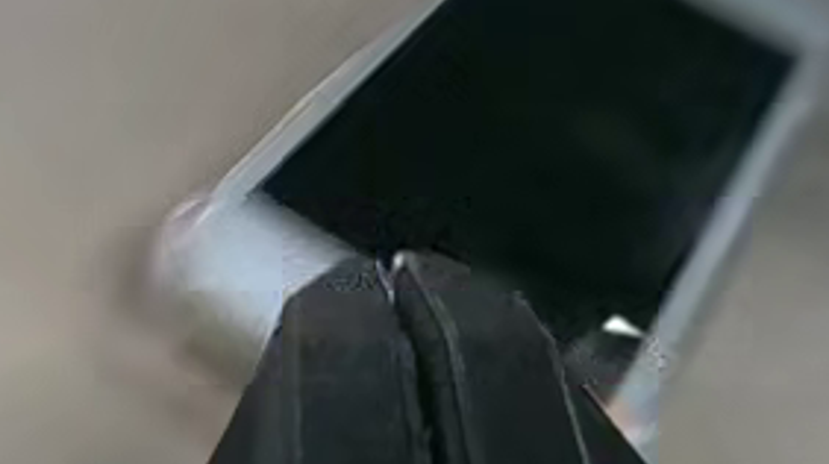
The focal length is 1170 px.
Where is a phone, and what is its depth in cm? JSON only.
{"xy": [677, 54], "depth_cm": 19.0}
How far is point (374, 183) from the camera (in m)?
0.15
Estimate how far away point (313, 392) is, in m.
0.07
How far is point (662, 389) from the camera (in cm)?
14.1
